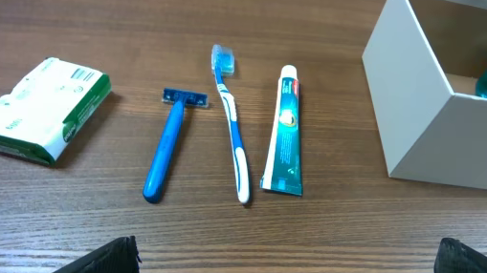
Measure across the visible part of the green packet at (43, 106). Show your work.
Actual size ≈ 8.7 cm
Edge pixels: (7, 153), (76, 64)
Size in pixels = √((76 - 7)² + (153 - 64)²) = 113 px
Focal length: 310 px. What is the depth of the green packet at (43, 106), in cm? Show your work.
Distance = focal length × actual size / size in pixels = 310 × 8.7 / 113 = 23.9 cm
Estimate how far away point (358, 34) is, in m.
0.439
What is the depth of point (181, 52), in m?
0.343
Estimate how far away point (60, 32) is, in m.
0.328
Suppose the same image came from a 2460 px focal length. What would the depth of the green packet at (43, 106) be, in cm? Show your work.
Distance = focal length × actual size / size in pixels = 2460 × 8.7 / 113 = 189.4 cm
